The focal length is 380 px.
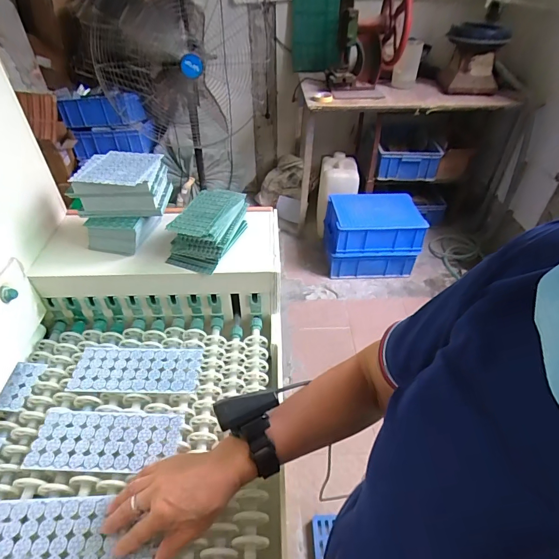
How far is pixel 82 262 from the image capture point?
657mm

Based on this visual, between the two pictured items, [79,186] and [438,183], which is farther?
[438,183]

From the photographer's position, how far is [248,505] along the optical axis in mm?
467

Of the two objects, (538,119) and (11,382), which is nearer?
(11,382)

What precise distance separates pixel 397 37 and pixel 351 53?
0.767 feet

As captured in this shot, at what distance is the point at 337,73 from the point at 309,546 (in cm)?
199.4

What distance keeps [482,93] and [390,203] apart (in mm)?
654

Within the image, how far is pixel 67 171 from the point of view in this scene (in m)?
2.49

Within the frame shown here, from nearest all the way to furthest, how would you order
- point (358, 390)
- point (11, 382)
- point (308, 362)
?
point (358, 390) → point (11, 382) → point (308, 362)

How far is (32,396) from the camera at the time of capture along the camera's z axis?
0.57 metres

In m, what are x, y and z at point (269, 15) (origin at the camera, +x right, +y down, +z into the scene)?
(-0.045, -1.229, 1.763)

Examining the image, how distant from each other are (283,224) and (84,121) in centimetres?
141.3

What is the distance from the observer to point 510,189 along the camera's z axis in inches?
79.84

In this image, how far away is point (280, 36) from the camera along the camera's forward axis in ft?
6.33

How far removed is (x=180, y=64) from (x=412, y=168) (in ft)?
4.47

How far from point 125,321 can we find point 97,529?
1.135 ft

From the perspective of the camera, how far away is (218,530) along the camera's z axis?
446 mm

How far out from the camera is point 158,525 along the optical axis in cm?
39.3

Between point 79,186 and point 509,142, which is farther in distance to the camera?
point 509,142

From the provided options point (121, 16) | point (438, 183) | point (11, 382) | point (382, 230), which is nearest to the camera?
point (11, 382)

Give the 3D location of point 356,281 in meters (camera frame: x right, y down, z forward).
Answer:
(0.441, 0.010, 2.156)

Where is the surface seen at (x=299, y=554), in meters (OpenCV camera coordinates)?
(0.064, 0.890, 1.224)

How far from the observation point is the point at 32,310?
0.64 meters
